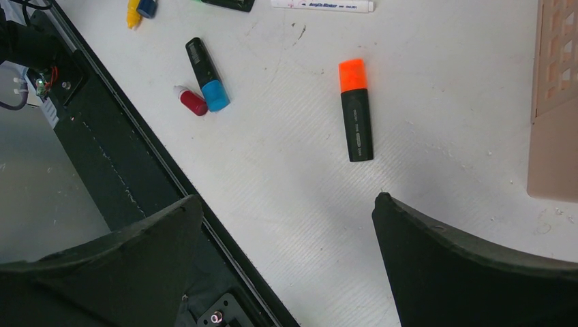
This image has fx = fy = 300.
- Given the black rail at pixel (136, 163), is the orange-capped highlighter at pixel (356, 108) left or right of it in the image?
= right
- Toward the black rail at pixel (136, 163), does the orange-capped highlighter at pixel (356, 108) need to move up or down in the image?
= down
